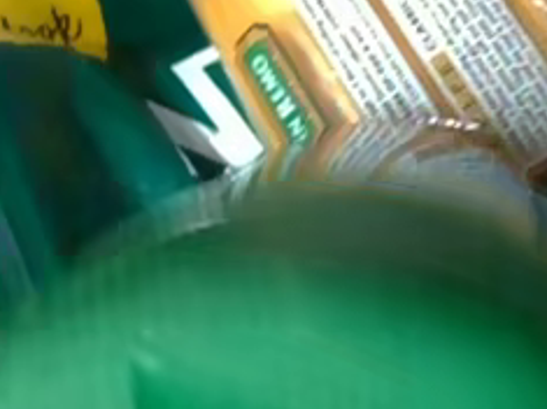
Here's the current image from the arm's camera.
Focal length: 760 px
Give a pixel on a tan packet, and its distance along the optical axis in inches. (420, 12), 5.7 inches
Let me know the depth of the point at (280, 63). 6.1 inches
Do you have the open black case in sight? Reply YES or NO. NO
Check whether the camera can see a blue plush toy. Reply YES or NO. NO
